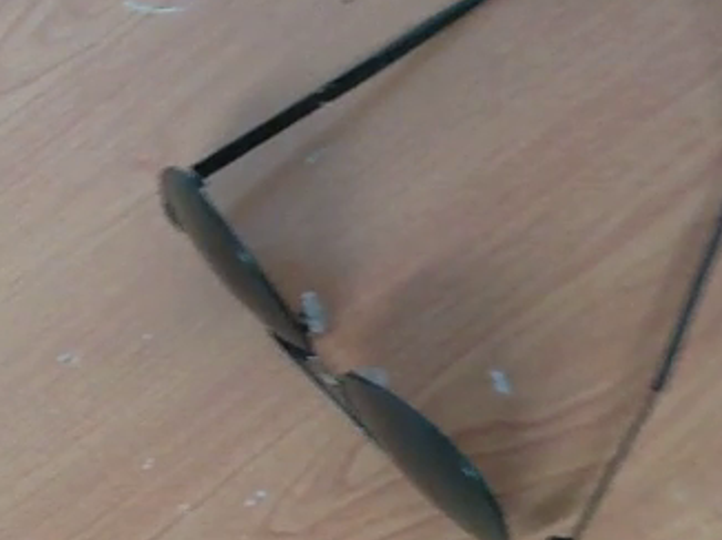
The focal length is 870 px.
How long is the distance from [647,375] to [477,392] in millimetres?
44

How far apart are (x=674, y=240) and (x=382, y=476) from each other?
0.324 feet

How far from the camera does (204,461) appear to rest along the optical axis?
0.25 meters

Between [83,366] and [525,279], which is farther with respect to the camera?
[83,366]

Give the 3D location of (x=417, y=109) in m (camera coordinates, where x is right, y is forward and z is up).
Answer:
(0.016, 0.259, 0.046)

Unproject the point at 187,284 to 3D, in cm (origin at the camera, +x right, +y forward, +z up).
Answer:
(-5.4, 27.0, -0.5)

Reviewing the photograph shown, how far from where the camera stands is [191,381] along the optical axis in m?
0.26

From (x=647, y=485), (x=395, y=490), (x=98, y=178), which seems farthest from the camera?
(x=98, y=178)

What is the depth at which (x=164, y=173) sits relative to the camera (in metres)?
0.24

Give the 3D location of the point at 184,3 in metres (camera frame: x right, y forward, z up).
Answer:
(-0.059, 0.298, 0.088)

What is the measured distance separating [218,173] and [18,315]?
0.08 metres

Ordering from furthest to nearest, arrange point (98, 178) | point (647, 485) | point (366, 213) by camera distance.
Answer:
point (98, 178)
point (366, 213)
point (647, 485)

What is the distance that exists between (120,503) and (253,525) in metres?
0.05

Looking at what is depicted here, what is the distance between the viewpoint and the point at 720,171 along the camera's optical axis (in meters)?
0.23

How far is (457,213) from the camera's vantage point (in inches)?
9.71

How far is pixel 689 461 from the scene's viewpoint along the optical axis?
0.687 feet

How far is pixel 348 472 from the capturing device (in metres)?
0.24

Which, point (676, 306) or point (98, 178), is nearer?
point (676, 306)

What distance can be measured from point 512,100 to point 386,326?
0.07 m

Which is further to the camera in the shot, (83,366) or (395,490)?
(83,366)

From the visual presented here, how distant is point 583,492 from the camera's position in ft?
0.71

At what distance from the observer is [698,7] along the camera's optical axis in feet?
0.79

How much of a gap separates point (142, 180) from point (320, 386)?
0.09 meters
